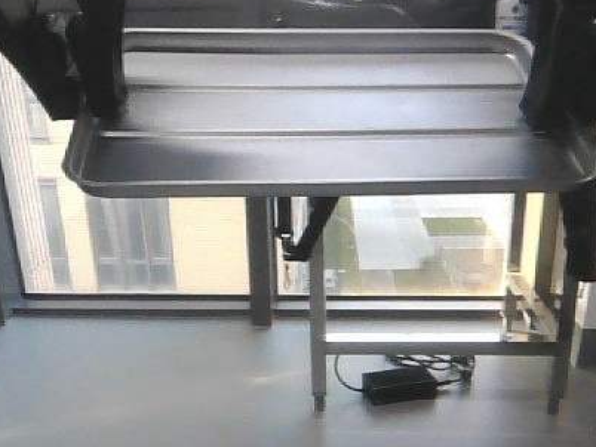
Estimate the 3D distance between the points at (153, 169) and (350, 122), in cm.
10.2
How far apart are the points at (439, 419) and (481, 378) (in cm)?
21.4
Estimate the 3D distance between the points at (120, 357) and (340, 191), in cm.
185.8
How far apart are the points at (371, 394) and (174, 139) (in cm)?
152.8
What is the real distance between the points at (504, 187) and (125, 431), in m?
1.568
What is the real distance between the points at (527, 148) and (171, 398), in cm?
160.2
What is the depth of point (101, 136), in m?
0.348
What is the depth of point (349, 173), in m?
0.330
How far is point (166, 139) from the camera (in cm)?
34.7
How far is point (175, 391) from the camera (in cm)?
189.6
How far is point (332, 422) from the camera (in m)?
1.788
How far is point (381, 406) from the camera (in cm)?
183.5
